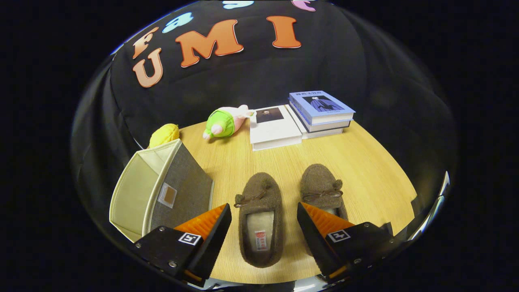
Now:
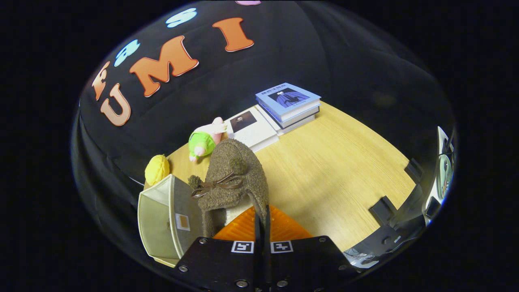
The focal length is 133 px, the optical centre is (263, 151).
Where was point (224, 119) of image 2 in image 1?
[250, 108]
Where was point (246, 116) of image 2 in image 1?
[274, 111]
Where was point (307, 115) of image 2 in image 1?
[336, 126]
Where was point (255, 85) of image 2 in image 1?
[289, 85]
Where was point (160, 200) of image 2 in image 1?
[153, 166]
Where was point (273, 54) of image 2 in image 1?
[318, 61]
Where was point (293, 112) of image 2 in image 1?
[325, 118]
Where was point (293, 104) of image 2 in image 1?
[327, 111]
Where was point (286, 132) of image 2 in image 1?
[311, 137]
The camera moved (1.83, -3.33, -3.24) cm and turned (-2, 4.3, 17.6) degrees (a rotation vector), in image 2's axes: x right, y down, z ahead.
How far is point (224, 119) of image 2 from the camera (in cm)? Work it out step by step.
In image 1: (250, 108)
Lens distortion: too large to triangulate
Estimated depth ~ 74.9 cm
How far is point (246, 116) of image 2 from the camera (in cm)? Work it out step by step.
In image 1: (274, 111)
Lens distortion: too large to triangulate
Estimated depth ~ 55.9 cm
